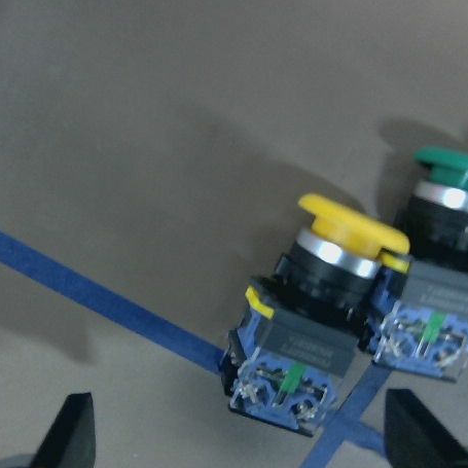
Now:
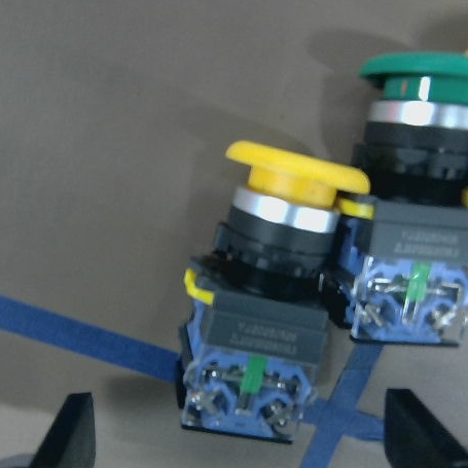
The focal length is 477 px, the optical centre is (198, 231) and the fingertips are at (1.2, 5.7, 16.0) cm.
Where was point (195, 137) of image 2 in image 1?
[272, 181]
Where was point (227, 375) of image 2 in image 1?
[271, 375]
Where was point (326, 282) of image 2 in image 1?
[354, 313]
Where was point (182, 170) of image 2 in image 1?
[256, 206]
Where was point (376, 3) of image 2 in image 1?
[434, 100]
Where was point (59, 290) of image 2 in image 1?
[139, 284]
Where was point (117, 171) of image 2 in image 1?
[205, 198]
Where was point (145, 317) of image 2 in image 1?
[203, 317]
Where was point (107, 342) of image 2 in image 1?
[169, 332]
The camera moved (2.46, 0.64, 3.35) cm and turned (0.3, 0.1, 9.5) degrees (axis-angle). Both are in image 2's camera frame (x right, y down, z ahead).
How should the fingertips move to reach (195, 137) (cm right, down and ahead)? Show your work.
Same point in image 1: (272, 181)
Lens distortion: small
With the camera's turn undone = (272, 181) rotated by (-0.3, -0.1, -9.5) degrees = (262, 172)
Parallax in x = 262 - 195 = 67 px
Pixels from centre = 262 - 198 = 64 px
Depth = (focal length · move right - pixels from centre · move ahead) / parallax = (477 · 2.46 - 64 · 3.35) / 67 = (1173.42 - 214.4) / 67 = 959.02 / 67 = 14.3 cm
Right of the camera = (x - centre x) · depth / focal length = (195 - 198) · 14.3 / 477 = -0.1 cm
Down from the camera = (y - centre y) · depth / focal length = (137 - 231) · 14.3 / 477 = -2.8 cm
Offset = (right, down, depth) - fingertips = (-0.1, -2.8, 14.3) - (1.2, 5.7, 16.0) = (-1.3, -8.5, -1.7) cm
Between the fingers? no
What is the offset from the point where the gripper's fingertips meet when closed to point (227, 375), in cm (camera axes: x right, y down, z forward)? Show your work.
Same point in image 1: (271, 375)
Lens distortion: small
With the camera's turn undone = (271, 375) rotated by (-0.3, -0.1, -9.5) degrees = (293, 364)
Parallax in x = 293 - 227 = 66 px
Pixels from centre = 293 - 198 = 95 px
Depth = (focal length · move right - pixels from centre · move ahead) / parallax = (477 · 2.46 - 95 · 3.35) / 66 = (1173.42 - 318.25) / 66 = 855.17 / 66 = 13.0 cm
Right of the camera = (x - centre x) · depth / focal length = (227 - 198) · 13.0 / 477 = 0.8 cm
Down from the camera = (y - centre y) · depth / focal length = (375 - 231) · 13.0 / 477 = 3.9 cm
Offset = (right, down, depth) - fingertips = (0.8, 3.9, 13.0) - (1.2, 5.7, 16.0) = (-0.4, -1.8, -3.0) cm
Between the fingers? no
